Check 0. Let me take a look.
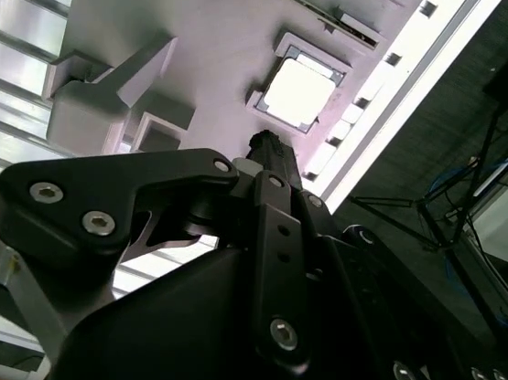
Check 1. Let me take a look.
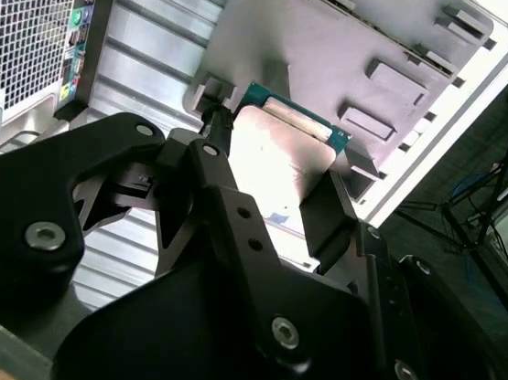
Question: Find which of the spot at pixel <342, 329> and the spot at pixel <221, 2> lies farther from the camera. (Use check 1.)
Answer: The more distant is the spot at pixel <221, 2>.

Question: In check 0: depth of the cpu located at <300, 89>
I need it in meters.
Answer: Depth: 0.267 m.

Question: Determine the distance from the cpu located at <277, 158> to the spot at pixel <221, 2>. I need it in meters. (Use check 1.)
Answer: Roughly 0.233 m in a straight line.

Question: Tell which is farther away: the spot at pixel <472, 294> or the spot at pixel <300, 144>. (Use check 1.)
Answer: The spot at pixel <472, 294> is farther.

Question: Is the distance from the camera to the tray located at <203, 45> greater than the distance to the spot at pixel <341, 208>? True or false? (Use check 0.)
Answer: false

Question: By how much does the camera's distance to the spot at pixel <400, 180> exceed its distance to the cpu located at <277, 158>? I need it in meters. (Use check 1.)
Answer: Depth difference is 0.263 m.

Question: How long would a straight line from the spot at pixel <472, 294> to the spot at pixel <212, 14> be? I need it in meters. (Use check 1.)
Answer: 1.818 m or so.

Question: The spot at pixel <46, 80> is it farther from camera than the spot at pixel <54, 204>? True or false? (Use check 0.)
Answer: true

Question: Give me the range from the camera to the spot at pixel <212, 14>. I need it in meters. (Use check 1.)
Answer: The camera is 0.323 m from the spot at pixel <212, 14>.

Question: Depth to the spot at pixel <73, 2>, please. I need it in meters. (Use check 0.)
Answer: About 0.250 m from the camera.

